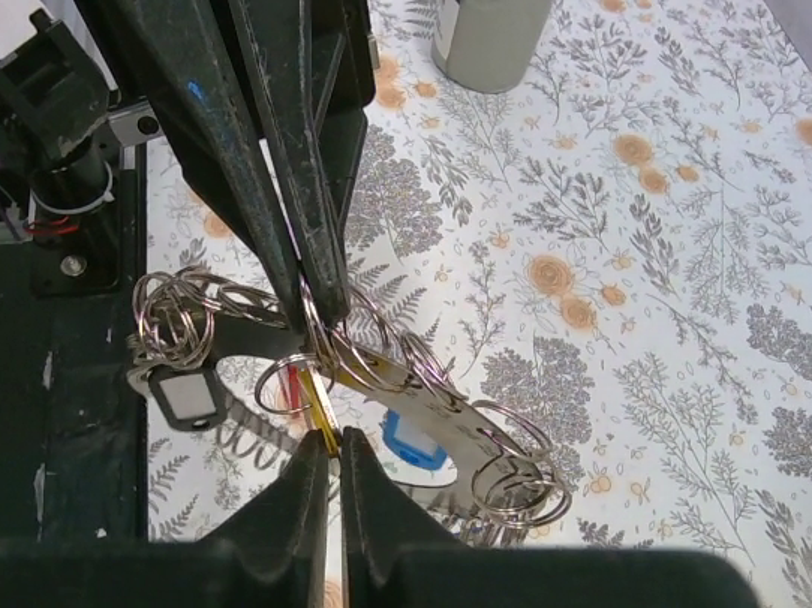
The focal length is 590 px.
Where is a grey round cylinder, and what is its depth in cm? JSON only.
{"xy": [492, 39], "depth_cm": 53.3}
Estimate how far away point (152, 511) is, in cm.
39.9
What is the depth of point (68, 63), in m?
0.377
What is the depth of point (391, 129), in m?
0.557
